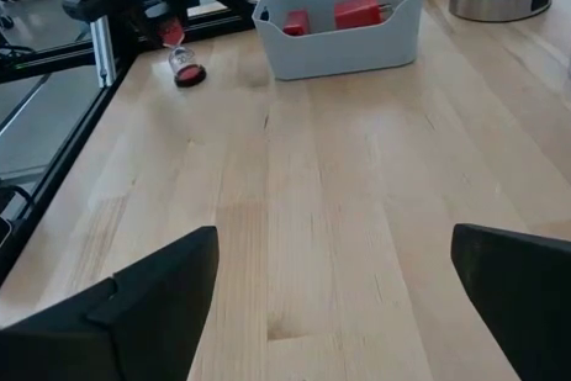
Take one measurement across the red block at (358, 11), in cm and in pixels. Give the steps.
True span ~ 5.7 cm
Edges: (334, 15), (380, 8)
Span in the image = sqrt((380 - 334)**2 + (15 - 8)**2) = 47 px
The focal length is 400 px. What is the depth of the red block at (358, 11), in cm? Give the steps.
Depth = focal length * true span / span in the image = 400 * 5.7 / 47 = 48.5 cm
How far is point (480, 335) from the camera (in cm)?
23.2
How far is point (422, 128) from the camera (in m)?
0.38
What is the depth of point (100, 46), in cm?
61.0
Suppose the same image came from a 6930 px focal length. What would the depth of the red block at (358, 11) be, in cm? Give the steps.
Depth = focal length * true span / span in the image = 6930 * 5.7 / 47 = 840.4 cm
